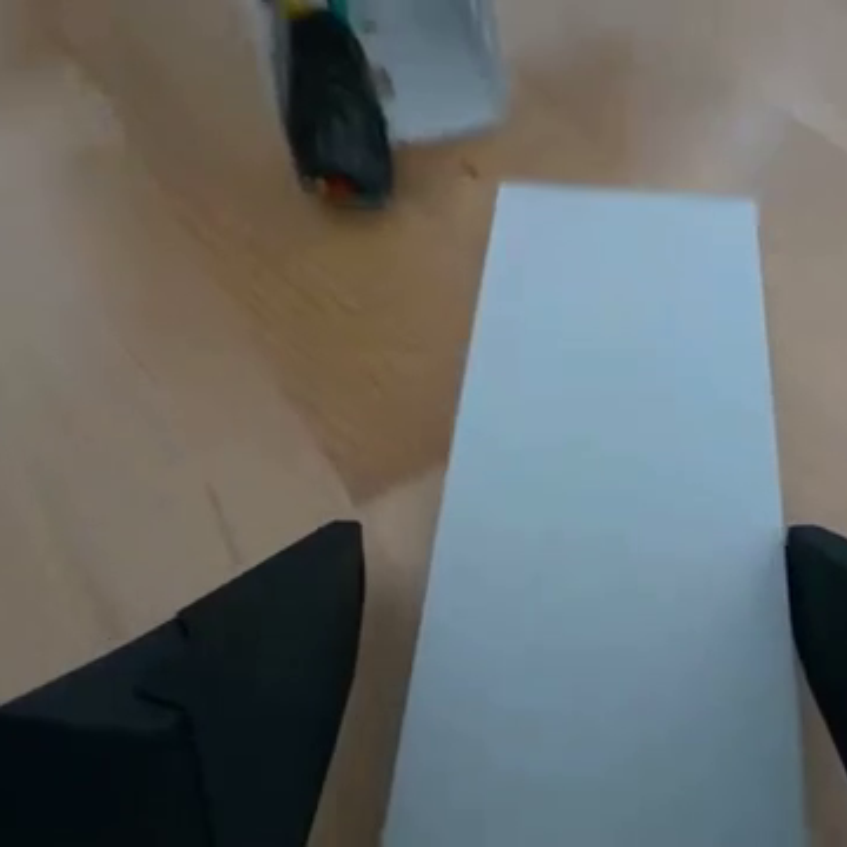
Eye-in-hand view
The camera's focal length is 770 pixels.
If I'm looking through this camera, how far away is the white strip at pixel (605, 737)? Roughly is fine.
Answer:
10 centimetres
In this wrist-cam shot, should you move up or down to point straight at the white strip at pixel (605, 737)?
Answer:
down
